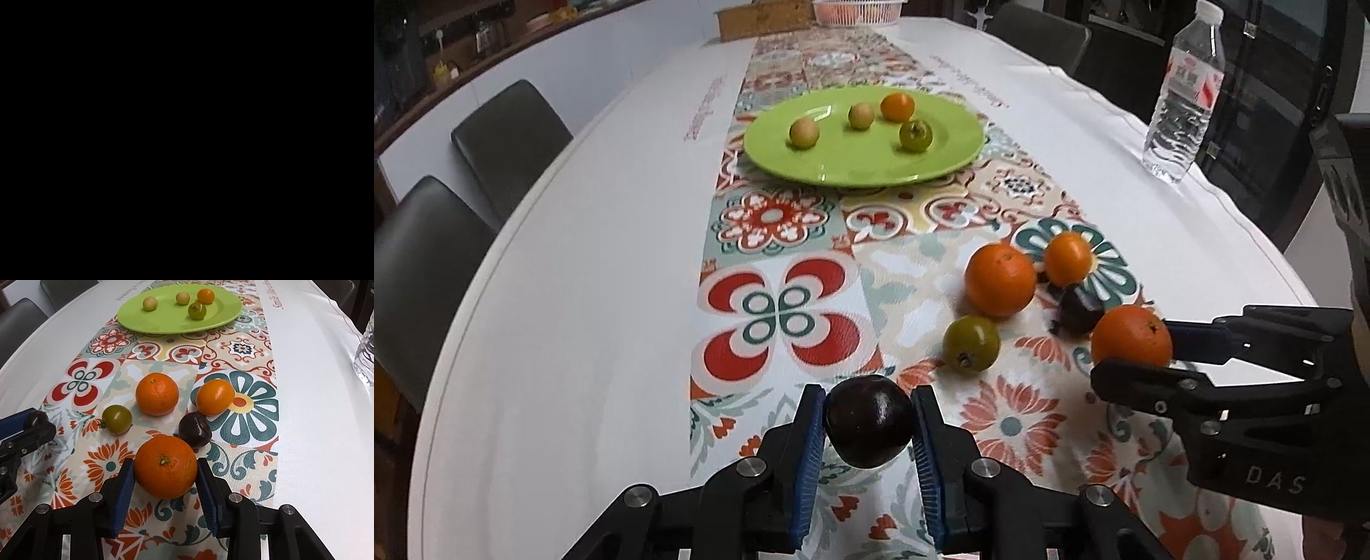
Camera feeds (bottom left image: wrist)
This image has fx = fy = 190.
What would you say the width of the green tomato-like fruit at 116,418 is, in inches? Format: JSON
Answer:
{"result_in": 1.1}
Tell me which of the green tomato-like fruit at 116,418 and the green plate at 228,310 is more distant from the lens. Format: JSON
Answer:
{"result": "green plate"}
